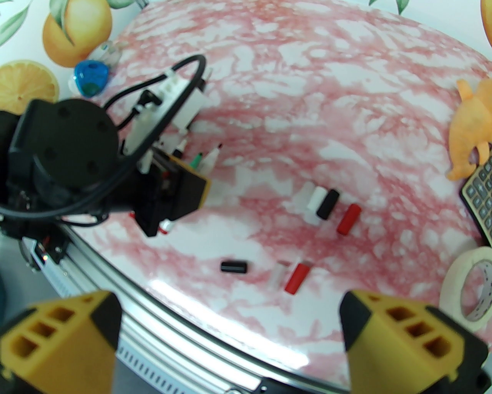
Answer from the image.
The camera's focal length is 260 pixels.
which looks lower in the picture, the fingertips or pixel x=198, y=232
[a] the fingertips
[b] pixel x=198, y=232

[a]

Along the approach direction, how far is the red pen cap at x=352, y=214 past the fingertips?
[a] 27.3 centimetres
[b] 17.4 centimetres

[b]

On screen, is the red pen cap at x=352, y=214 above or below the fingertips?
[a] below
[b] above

[b]

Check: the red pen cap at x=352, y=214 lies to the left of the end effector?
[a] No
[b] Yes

[a]

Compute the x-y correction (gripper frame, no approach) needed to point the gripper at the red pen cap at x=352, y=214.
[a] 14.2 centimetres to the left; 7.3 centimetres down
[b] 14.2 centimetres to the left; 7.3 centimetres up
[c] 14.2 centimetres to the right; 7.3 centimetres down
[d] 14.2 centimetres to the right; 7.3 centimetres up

[c]

